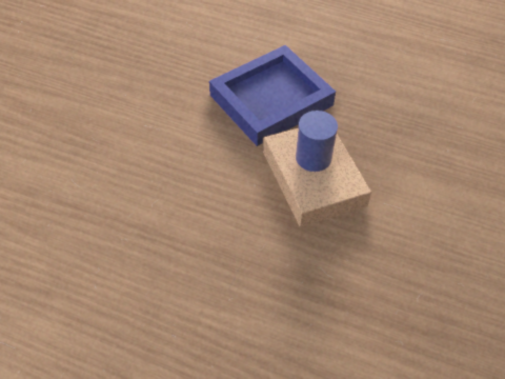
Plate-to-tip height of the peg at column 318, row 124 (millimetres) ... 36
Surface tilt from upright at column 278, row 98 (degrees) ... 90
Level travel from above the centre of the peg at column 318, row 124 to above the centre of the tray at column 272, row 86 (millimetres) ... 83
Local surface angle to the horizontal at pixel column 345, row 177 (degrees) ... 0
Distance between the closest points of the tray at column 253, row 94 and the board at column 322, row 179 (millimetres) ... 8
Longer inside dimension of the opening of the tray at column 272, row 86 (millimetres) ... 62
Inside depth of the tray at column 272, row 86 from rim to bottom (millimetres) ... 8
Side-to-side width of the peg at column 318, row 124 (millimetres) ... 28
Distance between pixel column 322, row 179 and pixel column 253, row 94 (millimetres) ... 110
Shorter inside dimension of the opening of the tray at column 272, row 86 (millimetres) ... 52
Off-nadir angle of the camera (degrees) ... 36
